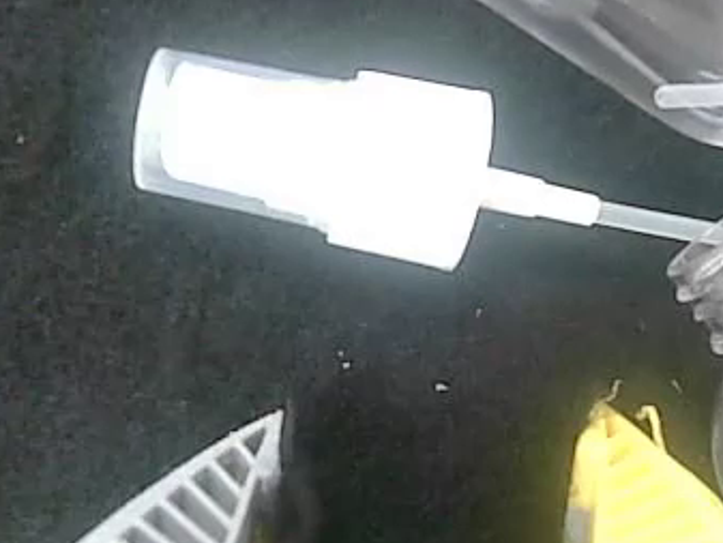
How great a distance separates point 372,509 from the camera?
0.482 ft

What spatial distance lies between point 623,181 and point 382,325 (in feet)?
0.143

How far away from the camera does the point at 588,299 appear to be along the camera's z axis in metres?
0.150

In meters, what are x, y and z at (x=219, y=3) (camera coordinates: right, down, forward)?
(-0.021, -0.040, 0.150)

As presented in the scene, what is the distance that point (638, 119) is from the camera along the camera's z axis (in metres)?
0.153

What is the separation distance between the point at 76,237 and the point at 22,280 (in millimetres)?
10

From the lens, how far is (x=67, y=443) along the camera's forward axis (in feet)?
0.475

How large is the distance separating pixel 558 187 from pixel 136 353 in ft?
0.225

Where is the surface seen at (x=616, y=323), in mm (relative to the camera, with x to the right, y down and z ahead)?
(40, 8, 151)

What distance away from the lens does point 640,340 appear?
5.92 inches

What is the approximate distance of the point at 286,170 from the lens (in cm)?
14.0

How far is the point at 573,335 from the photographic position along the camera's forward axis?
0.150m

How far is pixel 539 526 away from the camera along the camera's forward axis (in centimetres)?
14.8

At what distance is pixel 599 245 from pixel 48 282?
0.084 meters

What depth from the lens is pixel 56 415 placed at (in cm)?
14.8

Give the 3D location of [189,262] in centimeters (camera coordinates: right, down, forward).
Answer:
(-2.6, -0.1, 14.7)
